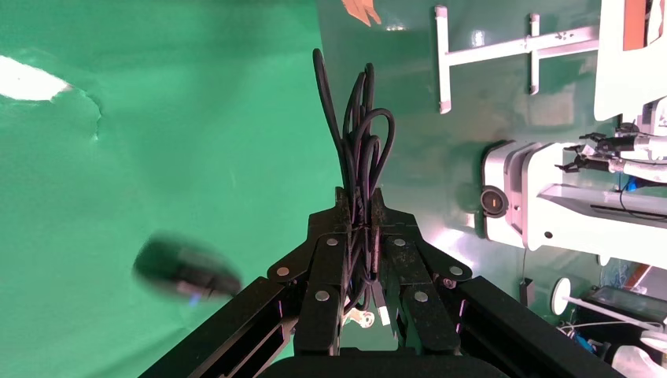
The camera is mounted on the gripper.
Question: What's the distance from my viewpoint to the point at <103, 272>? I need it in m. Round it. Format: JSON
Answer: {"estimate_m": 0.33}

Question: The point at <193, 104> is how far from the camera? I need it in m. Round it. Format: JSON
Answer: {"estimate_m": 0.36}

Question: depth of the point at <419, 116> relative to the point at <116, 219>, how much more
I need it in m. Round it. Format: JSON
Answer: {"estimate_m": 0.24}

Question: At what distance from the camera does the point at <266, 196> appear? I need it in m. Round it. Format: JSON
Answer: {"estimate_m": 0.42}

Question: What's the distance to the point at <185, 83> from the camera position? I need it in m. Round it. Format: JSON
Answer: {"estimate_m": 0.35}

